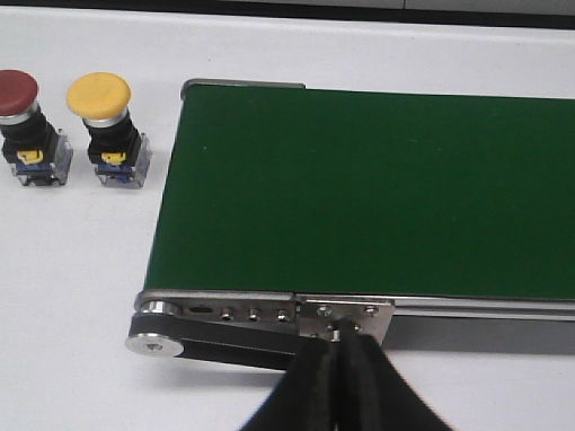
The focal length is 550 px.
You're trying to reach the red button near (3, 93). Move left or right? left
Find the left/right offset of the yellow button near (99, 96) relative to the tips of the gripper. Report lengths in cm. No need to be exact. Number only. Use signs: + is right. -14
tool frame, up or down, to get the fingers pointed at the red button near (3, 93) up
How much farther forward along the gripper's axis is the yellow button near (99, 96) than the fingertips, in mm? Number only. 259
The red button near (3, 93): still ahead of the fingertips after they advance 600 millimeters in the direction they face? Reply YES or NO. NO
